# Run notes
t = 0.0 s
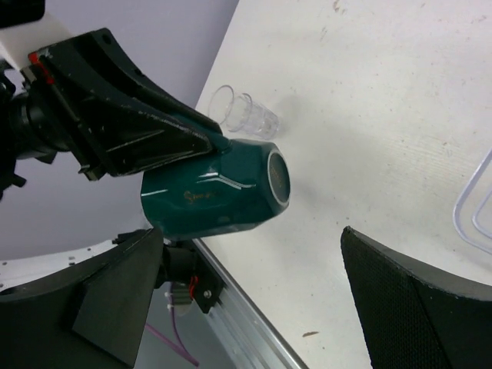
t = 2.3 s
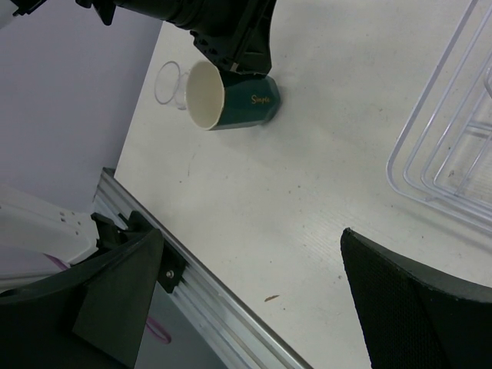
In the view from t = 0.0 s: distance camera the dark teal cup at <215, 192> 0.224 metres
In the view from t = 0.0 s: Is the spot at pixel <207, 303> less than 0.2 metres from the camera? nope
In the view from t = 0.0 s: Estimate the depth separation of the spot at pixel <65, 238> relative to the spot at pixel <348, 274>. 0.587 metres
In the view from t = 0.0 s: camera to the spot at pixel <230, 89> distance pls 0.440 metres
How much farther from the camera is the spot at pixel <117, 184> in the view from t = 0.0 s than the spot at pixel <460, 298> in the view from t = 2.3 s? 0.676 metres
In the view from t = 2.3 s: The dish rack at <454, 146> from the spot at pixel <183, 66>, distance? 0.491 metres
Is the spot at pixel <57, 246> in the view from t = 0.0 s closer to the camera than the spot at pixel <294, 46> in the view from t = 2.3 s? nope
